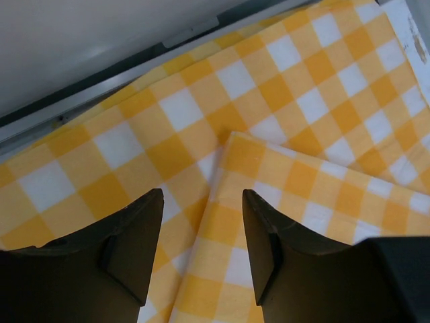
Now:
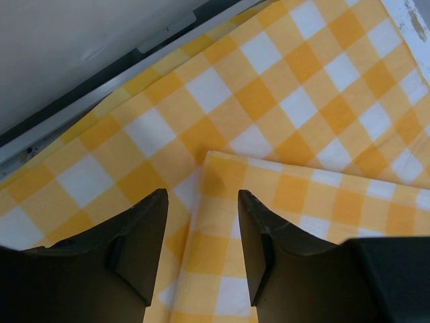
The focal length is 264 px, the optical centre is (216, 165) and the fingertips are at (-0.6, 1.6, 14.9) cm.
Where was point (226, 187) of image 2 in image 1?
[246, 164]
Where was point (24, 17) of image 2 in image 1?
out of view
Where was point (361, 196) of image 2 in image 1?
[361, 191]
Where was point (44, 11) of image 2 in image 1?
out of view
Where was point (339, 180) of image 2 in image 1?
[344, 174]
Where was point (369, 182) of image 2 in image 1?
[369, 179]
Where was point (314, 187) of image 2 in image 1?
[321, 176]
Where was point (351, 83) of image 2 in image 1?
[359, 90]
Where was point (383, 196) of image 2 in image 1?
[381, 194]
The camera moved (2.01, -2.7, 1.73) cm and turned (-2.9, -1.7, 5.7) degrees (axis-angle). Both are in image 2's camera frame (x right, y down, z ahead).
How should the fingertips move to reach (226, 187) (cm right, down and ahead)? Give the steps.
In image 1: (246, 164)
Lens distortion: small
Corrected for the turn = (246, 164) rotated by (2.9, 1.7, -5.7) degrees = (253, 147)
Disparity in y = 147 − 187 = -40 px
Pixels from centre = 147 − 165 = -18 px
Depth = (focal length × move down − pixels from centre × move ahead) / disparity = (264 × (-2.7) − (-18) × 1.73) / (-40) = (-712.8 − (-31.14)) / (-40) = -681.66 / (-40) = 17.0 cm
Right of the camera = (x − centre x) × depth / focal length = (226 − 216) × 17.0 / 264 = 0.6 cm
Down from the camera = (y − centre y) × depth / focal length = (187 − 165) × 17.0 / 264 = 1.4 cm
From the fingertips = (right, down, depth) − fingertips = (0.6, 1.4, 17.0) − (-0.6, 1.6, 14.9) = (1.2, -0.2, 2.1) cm
Would the fingertips close on that exact spot? maybe
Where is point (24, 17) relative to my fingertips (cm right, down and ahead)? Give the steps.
In image 1: out of view, so can't triangulate
Depth by eye ≈ 13.9 cm
Right of the camera ≈ -10.3 cm
Down from the camera ≈ -7.9 cm
From the fingertips = (right, down, depth) − fingertips = (-10.3, -7.9, 13.9) − (-0.6, 1.6, 14.9) = (-9.7, -9.5, -1.0) cm
Would the fingertips close on that exact spot? no
